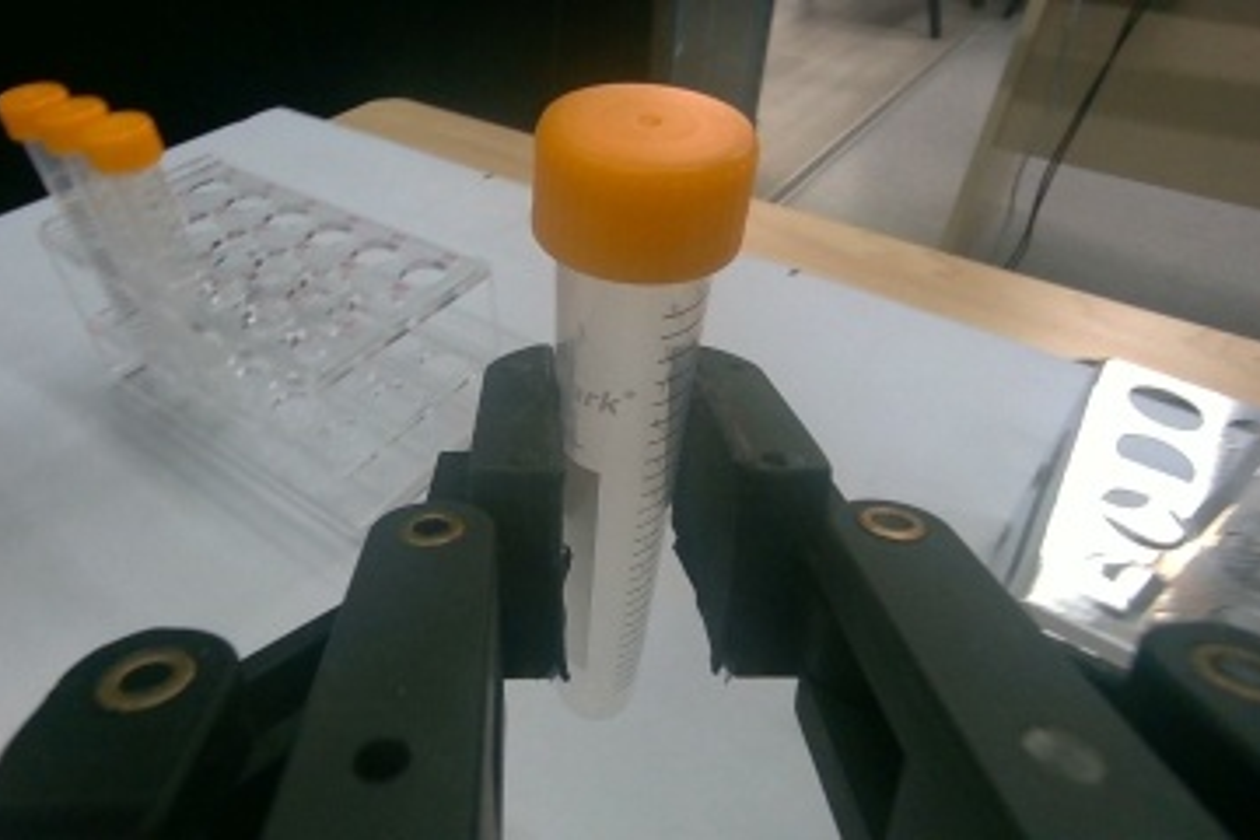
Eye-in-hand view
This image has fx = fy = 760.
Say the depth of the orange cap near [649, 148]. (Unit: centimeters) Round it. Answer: 6
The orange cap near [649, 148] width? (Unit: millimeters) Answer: 18
